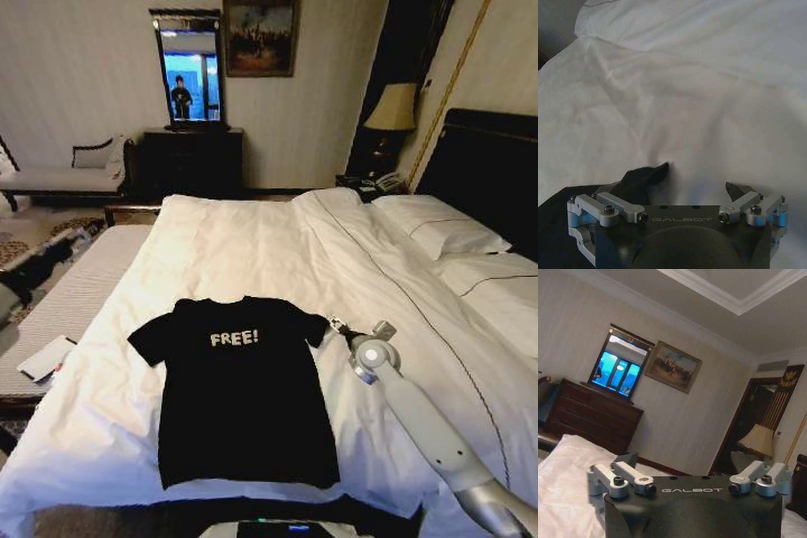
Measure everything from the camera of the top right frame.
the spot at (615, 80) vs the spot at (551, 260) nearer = spot at (551, 260)
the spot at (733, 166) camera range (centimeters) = 22.6
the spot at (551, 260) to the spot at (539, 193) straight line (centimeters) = 16.3
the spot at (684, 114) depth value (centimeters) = 32.7
